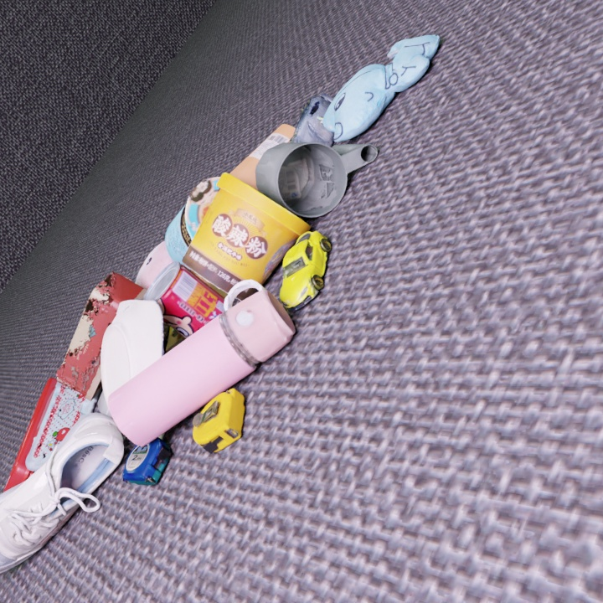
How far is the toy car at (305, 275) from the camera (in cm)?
79.8
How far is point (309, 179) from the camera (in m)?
0.87
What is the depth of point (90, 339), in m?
1.04
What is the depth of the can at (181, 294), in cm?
90.2
